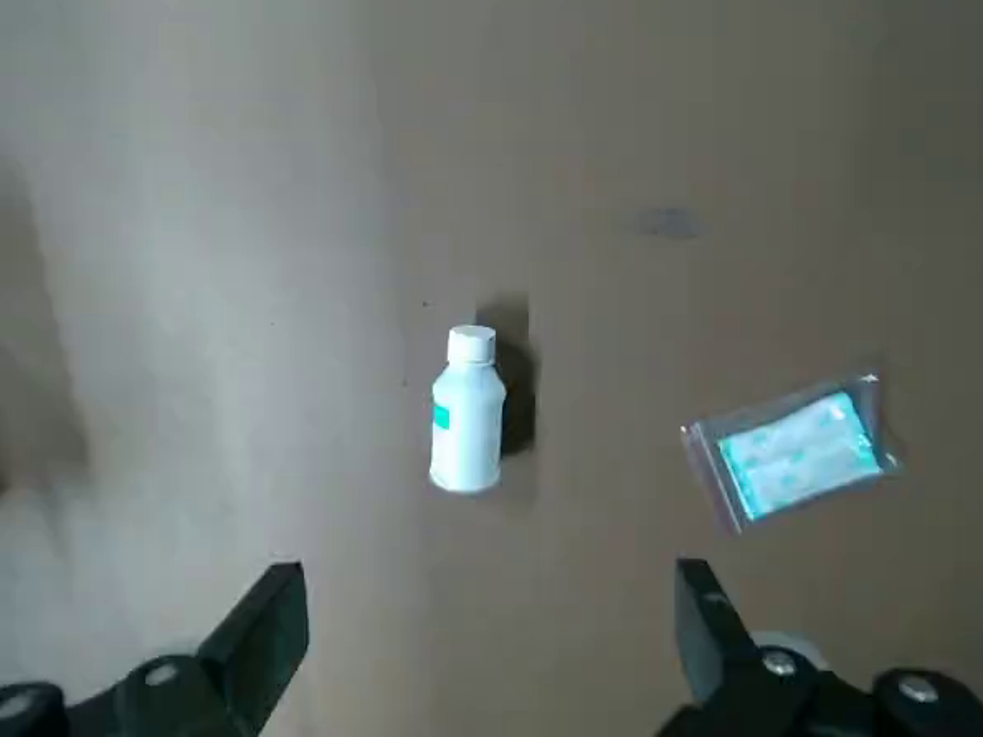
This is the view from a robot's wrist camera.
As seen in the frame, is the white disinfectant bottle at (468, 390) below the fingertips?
no

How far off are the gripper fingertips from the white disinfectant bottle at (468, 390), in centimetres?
around 22 cm

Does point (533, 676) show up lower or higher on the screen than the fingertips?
lower

